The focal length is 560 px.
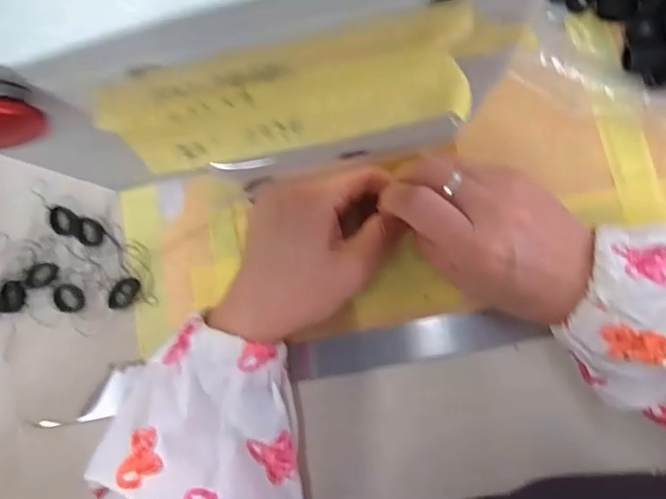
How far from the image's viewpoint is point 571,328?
0.270 metres

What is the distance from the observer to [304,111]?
130mm

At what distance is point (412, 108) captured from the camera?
0.435 ft

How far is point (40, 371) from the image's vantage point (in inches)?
14.04

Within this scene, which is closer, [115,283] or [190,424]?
[190,424]

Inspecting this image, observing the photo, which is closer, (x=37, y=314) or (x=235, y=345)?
(x=235, y=345)

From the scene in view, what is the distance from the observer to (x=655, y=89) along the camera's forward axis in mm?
307

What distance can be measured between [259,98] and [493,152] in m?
0.237

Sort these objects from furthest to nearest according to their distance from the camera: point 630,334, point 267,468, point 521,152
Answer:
point 521,152 → point 267,468 → point 630,334

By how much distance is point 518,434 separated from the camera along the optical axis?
32.1cm

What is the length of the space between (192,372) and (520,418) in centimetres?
18.0

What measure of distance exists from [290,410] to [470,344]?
11.1 centimetres

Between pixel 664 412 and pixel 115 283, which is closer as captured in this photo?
pixel 664 412

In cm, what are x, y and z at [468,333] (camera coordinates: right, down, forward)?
(8.0, 4.8, 33.6)

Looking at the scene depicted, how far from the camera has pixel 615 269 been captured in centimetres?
26.2

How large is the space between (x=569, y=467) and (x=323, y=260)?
172 mm

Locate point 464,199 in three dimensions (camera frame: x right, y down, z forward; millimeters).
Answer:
(62, -24, 261)

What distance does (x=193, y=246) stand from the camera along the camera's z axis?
13.95 inches

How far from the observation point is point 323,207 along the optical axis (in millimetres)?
287

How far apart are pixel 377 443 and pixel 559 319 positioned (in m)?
0.131

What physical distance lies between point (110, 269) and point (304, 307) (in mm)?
147

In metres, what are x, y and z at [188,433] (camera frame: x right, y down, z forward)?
(-0.068, 0.085, 0.273)

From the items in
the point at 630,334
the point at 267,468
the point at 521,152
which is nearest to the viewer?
the point at 630,334
